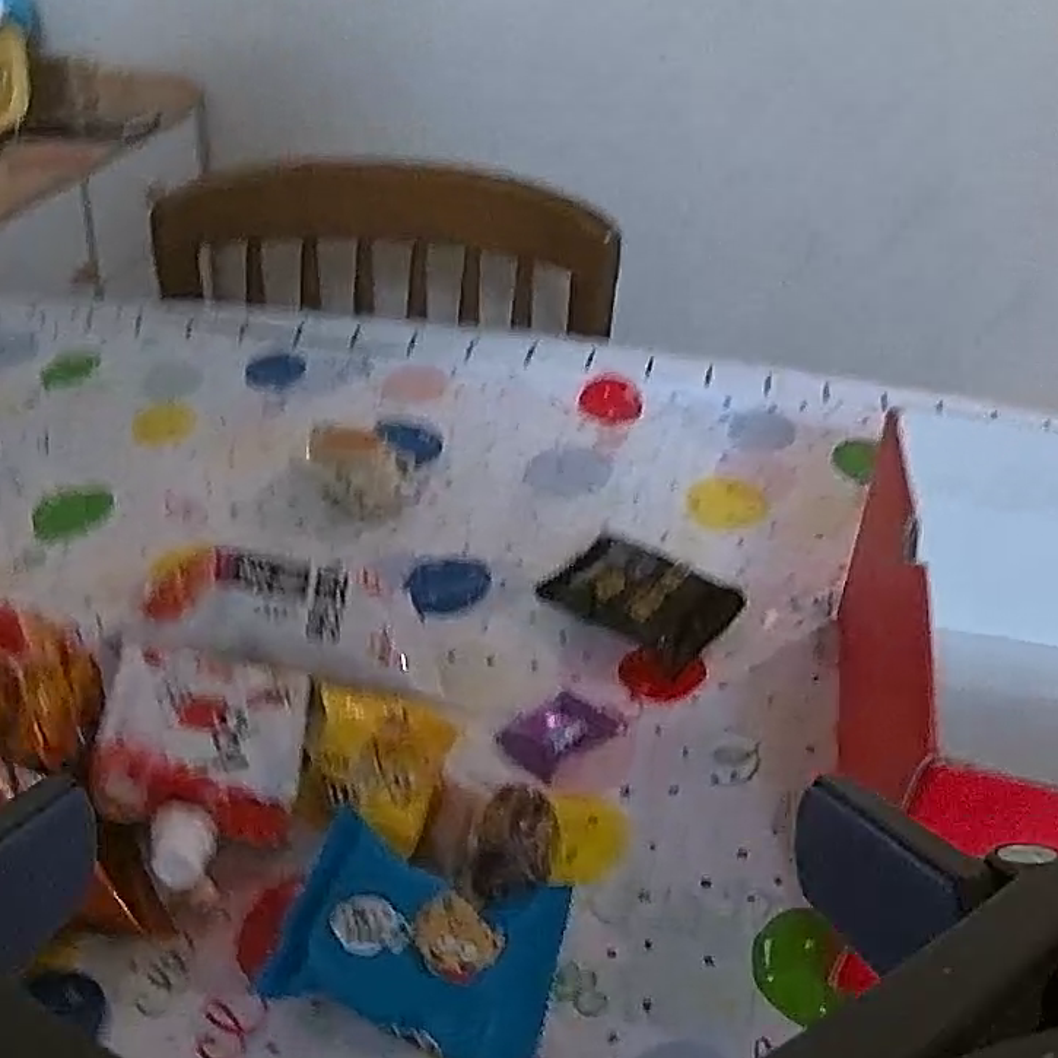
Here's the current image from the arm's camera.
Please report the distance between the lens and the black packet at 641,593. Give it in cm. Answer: 45.2
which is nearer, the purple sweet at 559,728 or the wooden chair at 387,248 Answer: purple sweet
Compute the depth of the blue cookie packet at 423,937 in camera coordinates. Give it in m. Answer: 0.301
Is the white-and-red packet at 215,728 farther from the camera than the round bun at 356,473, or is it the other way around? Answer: round bun
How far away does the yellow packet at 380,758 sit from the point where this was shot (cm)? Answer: 36.5
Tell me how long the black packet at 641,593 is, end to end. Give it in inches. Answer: 2.9
